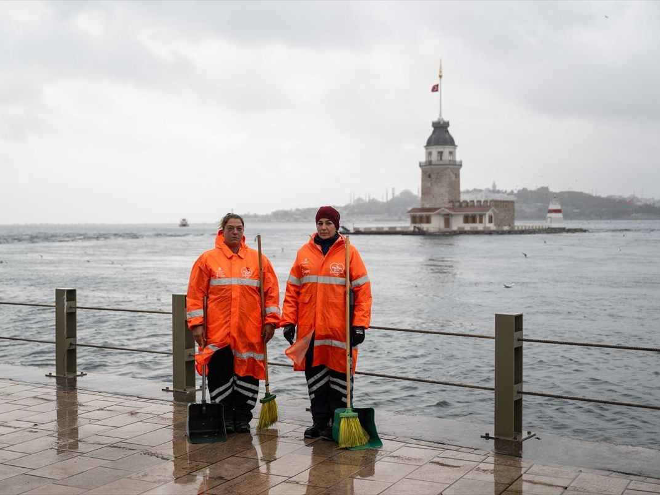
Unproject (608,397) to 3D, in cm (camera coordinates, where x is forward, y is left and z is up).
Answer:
(1514, -567, -306)

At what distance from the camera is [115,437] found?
5.75 metres

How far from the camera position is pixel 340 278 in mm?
5521

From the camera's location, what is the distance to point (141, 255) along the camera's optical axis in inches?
2678

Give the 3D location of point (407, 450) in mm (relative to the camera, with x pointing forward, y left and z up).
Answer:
(5441, -573, -1490)

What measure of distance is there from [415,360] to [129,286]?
2279 centimetres

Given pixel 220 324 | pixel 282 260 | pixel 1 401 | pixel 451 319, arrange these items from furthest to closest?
pixel 282 260
pixel 451 319
pixel 1 401
pixel 220 324

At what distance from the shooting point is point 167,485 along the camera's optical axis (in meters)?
4.65

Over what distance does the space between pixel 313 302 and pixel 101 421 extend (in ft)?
7.15

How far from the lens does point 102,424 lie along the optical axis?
6.13m

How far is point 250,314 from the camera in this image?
19.1ft

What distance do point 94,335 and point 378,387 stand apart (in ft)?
34.6

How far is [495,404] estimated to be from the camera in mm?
5763

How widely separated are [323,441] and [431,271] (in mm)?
44090

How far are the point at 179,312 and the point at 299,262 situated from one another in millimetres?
1946

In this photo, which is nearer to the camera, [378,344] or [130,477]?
[130,477]

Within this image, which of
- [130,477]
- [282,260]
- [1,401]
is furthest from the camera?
[282,260]

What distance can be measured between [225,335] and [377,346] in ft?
48.9

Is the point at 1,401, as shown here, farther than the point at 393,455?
Yes

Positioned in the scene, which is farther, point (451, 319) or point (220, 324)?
point (451, 319)

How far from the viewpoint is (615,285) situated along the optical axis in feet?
130

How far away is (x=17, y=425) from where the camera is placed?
6072 mm

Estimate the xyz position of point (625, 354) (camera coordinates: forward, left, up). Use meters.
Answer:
(20.04, -7.96, -2.88)
